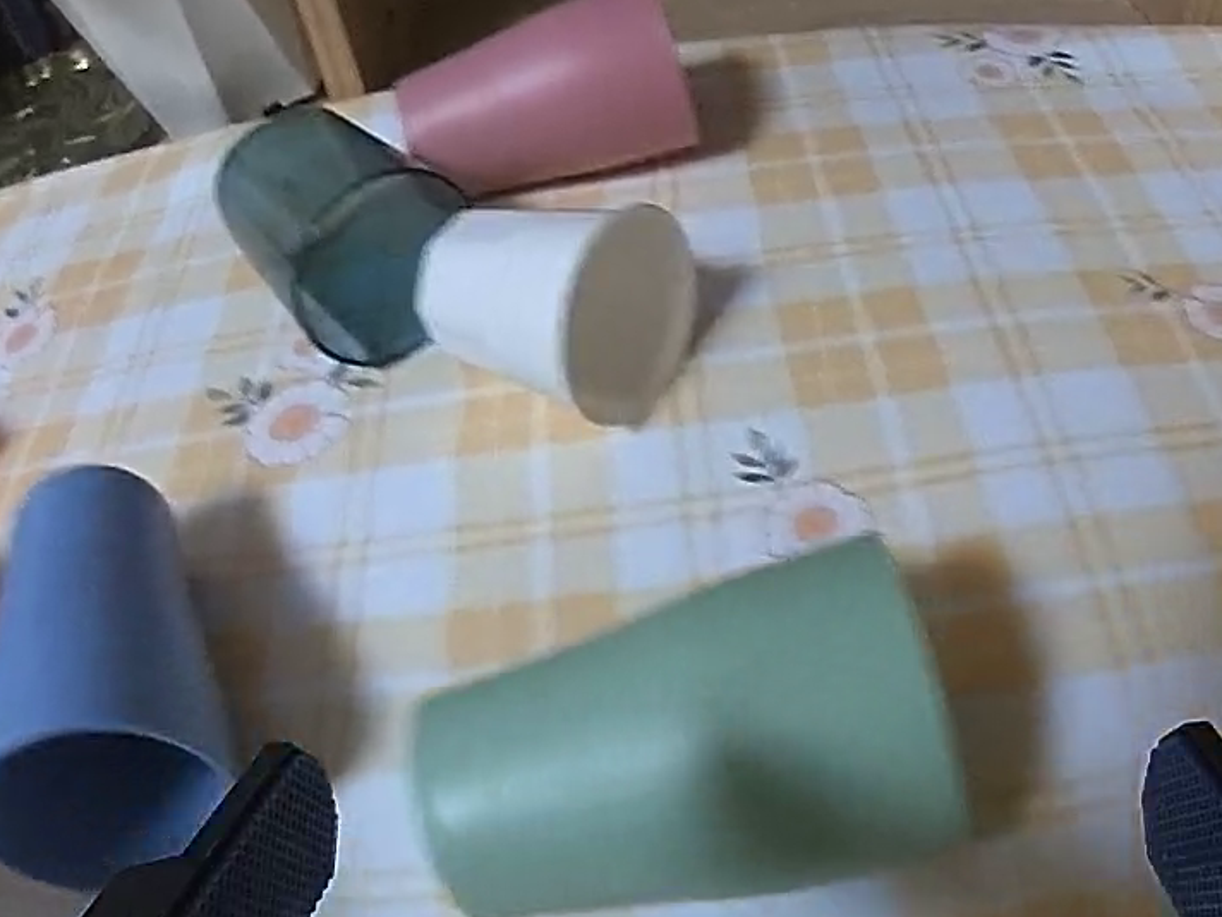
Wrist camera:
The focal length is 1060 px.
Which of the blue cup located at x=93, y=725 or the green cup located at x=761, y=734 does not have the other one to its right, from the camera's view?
The green cup.

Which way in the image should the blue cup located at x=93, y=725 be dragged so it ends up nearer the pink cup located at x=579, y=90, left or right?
Right.

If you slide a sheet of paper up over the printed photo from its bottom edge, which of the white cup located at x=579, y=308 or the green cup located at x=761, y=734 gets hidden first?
The green cup.

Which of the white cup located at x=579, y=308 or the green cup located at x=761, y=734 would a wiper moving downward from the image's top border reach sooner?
The white cup.

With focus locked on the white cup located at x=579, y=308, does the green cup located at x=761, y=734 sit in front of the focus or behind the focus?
In front of the focus.

